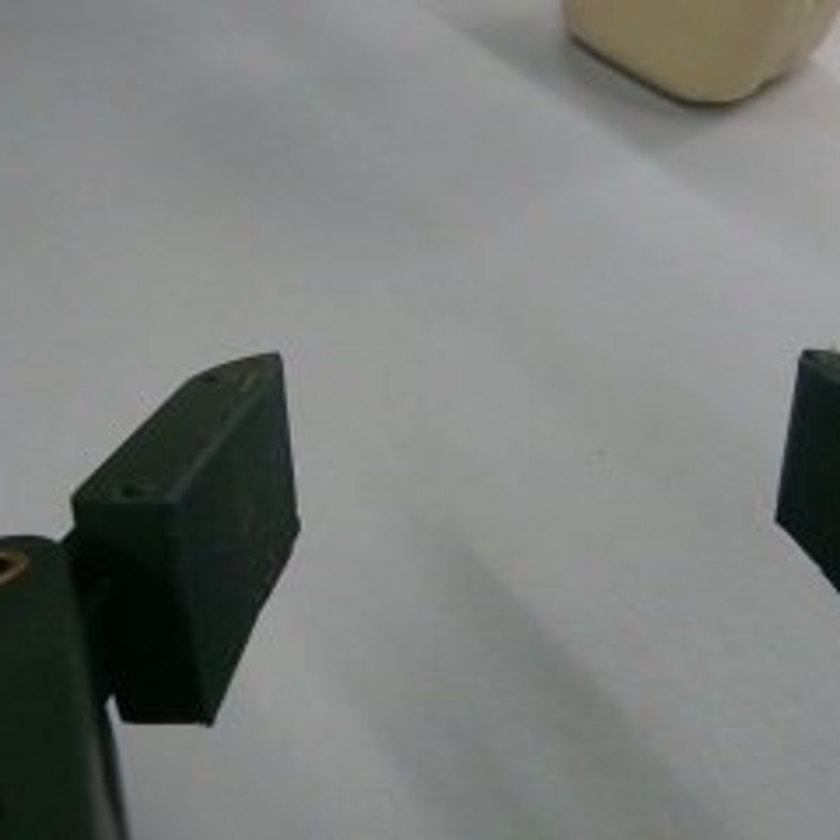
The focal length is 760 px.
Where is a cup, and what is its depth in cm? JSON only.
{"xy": [698, 40], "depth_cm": 24.5}
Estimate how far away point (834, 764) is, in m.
0.14
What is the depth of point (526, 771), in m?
0.14
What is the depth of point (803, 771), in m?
0.14
